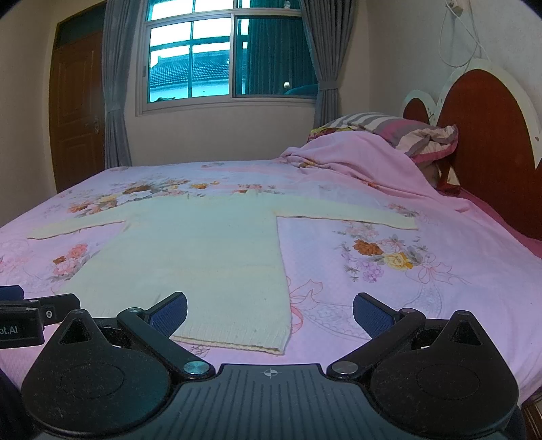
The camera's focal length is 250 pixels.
Prompt: Compute the depth of the spot at pixel (390, 334) in camera coordinates. [centimetres] Answer in JSON.
Response: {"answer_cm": 7.1}

Prompt: Compute the depth of the spot at pixel (103, 112) in camera coordinates. [centimetres] Answer in JSON.
Response: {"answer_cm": 170.5}

Prompt: Compute the depth of the spot at pixel (434, 292) in camera coordinates. [centimetres] Answer in JSON.
Response: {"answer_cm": 33.1}

Prompt: Compute the depth of the spot at pixel (188, 45) in camera coordinates. [centimetres] Answer in JSON.
Response: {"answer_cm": 166.2}

